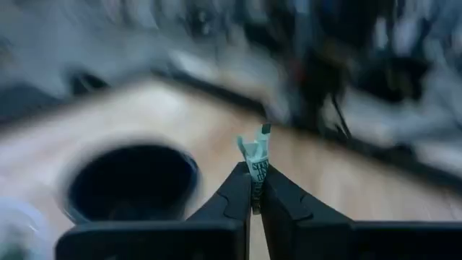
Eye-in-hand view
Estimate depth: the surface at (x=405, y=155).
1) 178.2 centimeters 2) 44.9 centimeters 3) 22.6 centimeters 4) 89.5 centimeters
2
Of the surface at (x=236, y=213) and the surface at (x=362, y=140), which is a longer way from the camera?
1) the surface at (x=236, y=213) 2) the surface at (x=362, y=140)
2
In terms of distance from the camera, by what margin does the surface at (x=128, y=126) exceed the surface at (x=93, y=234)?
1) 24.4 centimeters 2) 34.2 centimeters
2
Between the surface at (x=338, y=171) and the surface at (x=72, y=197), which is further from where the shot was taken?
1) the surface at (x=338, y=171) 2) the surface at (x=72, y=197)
1
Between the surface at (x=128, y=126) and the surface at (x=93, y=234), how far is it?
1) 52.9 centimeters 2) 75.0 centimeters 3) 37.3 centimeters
3
